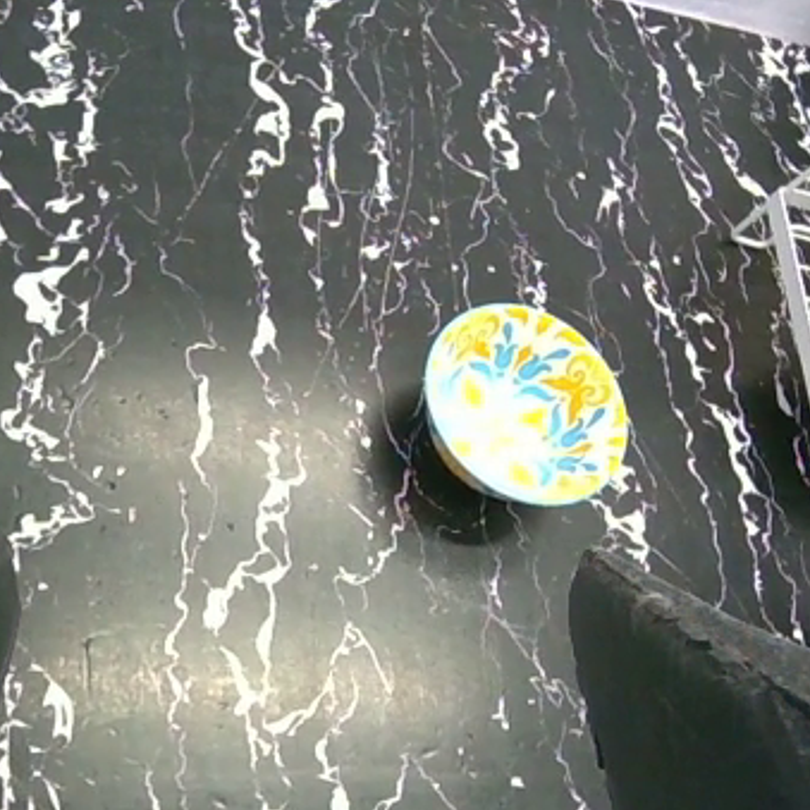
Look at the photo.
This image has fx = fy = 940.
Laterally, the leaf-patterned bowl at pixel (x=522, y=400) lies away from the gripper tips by 13.0 cm to the right.
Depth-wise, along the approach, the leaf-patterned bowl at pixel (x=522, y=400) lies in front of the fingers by 29.7 cm.
